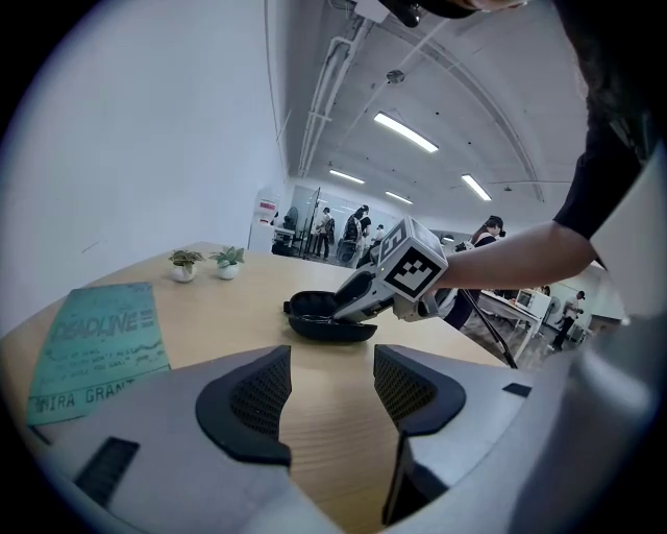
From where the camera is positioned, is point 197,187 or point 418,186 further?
point 418,186

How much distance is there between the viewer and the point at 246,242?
1.834 m

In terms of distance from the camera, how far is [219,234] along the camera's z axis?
1013mm

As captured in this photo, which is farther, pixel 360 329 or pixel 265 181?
pixel 265 181

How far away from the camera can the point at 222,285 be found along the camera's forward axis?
0.352m

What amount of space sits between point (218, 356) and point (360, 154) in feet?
18.752

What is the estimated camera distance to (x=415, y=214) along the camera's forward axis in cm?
552.9

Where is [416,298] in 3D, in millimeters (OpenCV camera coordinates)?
(108, 41, 189)

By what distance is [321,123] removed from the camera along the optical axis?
2.179 meters

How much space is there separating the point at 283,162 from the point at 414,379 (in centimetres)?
413.2

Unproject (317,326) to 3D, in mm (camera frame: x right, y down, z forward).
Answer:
(-25, 94, 236)

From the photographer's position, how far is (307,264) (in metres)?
0.796

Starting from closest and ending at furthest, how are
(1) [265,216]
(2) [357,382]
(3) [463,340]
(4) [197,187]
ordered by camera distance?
(2) [357,382] → (3) [463,340] → (4) [197,187] → (1) [265,216]

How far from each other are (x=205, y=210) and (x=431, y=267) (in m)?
1.093

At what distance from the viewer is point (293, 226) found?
4.916 m

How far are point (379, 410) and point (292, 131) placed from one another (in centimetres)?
422.9

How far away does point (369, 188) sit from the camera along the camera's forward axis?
5.237 metres

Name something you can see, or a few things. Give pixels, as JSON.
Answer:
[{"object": "book", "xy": [94, 339]}]
